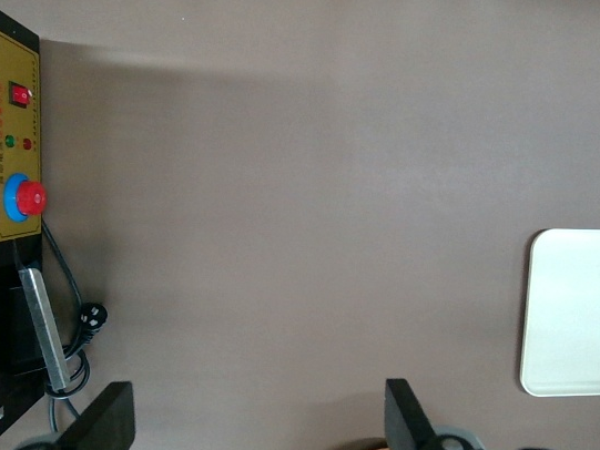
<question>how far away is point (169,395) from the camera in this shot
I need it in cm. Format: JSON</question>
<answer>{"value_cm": 60.4}</answer>
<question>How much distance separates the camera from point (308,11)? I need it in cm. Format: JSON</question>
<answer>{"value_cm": 56.9}</answer>
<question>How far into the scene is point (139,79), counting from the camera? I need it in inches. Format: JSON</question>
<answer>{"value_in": 22.1}</answer>
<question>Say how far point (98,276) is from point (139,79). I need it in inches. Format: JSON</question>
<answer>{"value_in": 10.5}</answer>
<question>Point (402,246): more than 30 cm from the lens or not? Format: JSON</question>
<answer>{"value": true}</answer>
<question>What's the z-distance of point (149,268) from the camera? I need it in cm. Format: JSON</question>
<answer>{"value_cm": 58.5}</answer>
